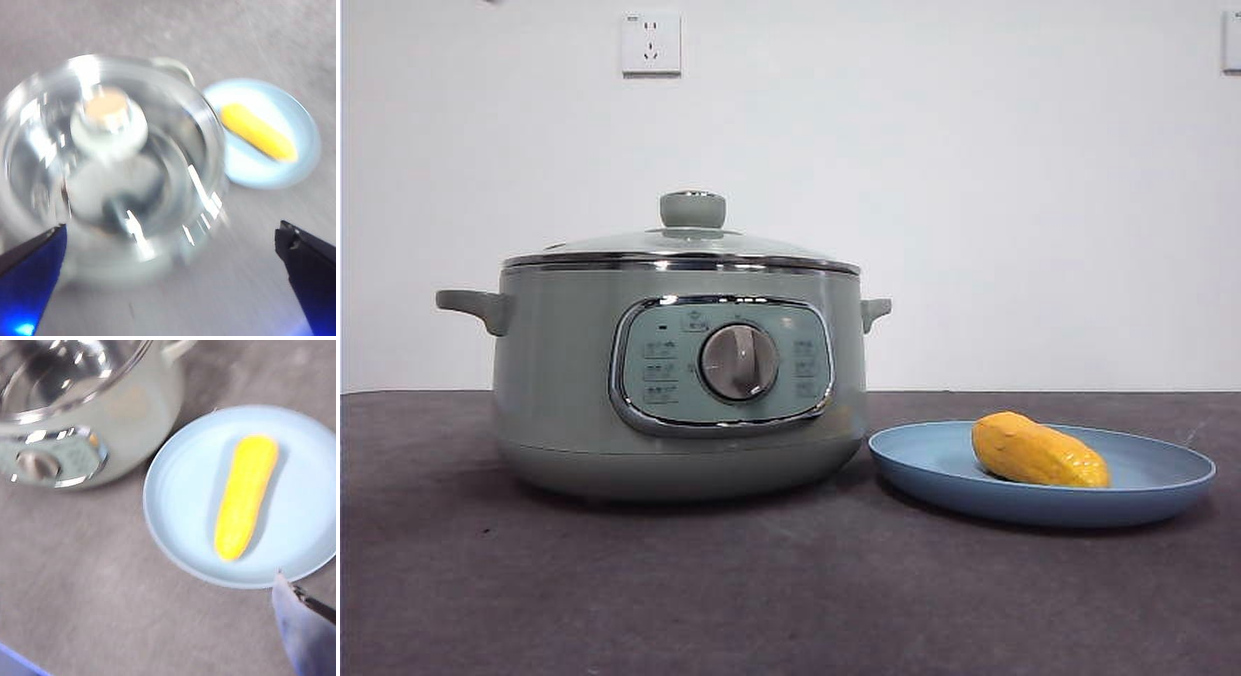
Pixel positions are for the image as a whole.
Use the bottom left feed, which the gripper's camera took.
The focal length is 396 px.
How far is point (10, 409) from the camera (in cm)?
45.7
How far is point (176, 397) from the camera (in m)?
0.42
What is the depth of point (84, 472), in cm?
37.7
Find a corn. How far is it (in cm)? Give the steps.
Position in the image: (244, 506)
Opposite edges: (227, 561), (261, 436)
Size in pixels = √((261 − 227)² + (561 − 436)²) = 130 px
Physical size ≈ 12.8 cm
Distance = focal length × physical size / size in pixels = 396 × 12.8 / 130 = 39.0 cm
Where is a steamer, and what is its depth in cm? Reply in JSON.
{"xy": [71, 384], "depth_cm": 49.6}
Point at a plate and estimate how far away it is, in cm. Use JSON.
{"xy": [318, 462], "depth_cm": 39.9}
